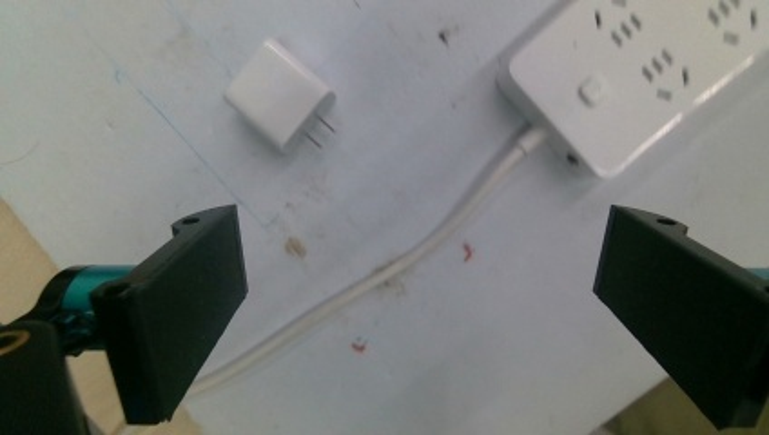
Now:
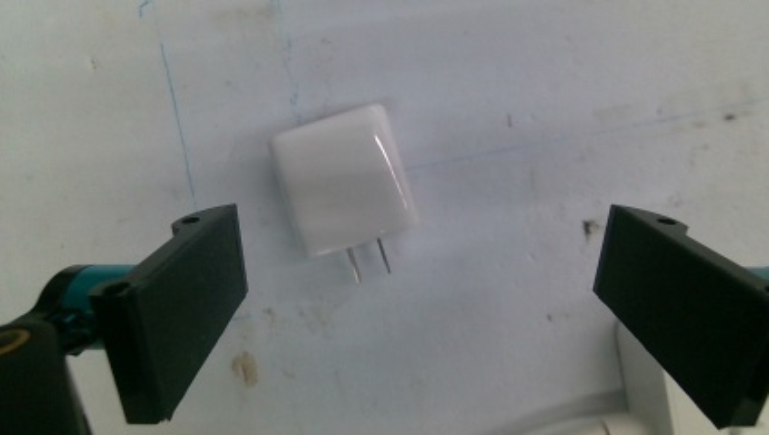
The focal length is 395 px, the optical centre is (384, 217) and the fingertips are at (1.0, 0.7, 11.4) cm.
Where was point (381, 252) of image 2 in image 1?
[329, 128]
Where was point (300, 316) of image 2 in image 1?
[307, 196]
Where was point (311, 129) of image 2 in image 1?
[242, 76]
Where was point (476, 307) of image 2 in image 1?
[404, 126]
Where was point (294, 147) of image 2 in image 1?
[241, 92]
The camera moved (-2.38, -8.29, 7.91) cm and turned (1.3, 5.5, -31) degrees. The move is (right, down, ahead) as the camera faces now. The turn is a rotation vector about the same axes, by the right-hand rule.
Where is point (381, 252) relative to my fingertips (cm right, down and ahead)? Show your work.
In image 1: (329, 128)
Lens distortion: small
Without the rotation = (329, 128) rotated by (-1.3, -5.5, 31) degrees = (344, 110)
Parallax in y = 110 − 252 = -142 px
Pixels from centre = 110 − 217 = -107 px
Depth = (focal length × move down − pixels from centre × move ahead) ÷ parallax = (395 × (-8.29) − (-107) × 7.91) ÷ (-142) = (-3274.55 − (-846.37)) ÷ (-142) = -2428.18 ÷ (-142) = 17.1 cm
Right of the camera = (x − centre x) × depth ÷ focal length = (381 − 384) × 17.1 ÷ 395 = -0.1 cm
Down from the camera = (y − centre y) × depth ÷ focal length = (252 − 217) × 17.1 ÷ 395 = 1.5 cm
Offset = (right, down, depth) − fingertips = (-0.1, 1.5, 17.1) − (1.0, 0.7, 11.4) = (-1.1, 0.8, 5.7) cm
Between the fingers? no
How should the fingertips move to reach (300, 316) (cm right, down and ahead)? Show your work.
In image 1: (307, 196)
Lens distortion: small
Without the rotation = (307, 196) rotated by (-1.3, -5.5, 31) degrees = (289, 157)
Parallax in y = 157 − 316 = -159 px
Pixels from centre = 157 − 217 = -60 px
Depth = (focal length × move down − pixels from centre × move ahead) ÷ parallax = (395 × (-8.29) − (-60) × 7.91) ÷ (-159) = (-3274.55 − (-474.6)) ÷ (-159) = -2799.95 ÷ (-159) = 17.6 cm
Right of the camera = (x − centre x) × depth ÷ focal length = (300 − 384) × 17.6 ÷ 395 = -3.7 cm
Down from the camera = (y − centre y) × depth ÷ focal length = (316 − 217) × 17.6 ÷ 395 = 4.4 cm
Offset = (right, down, depth) − fingertips = (-3.7, 4.4, 17.6) − (1.0, 0.7, 11.4) = (-4.7, 3.7, 6.2) cm
Between the fingers? no
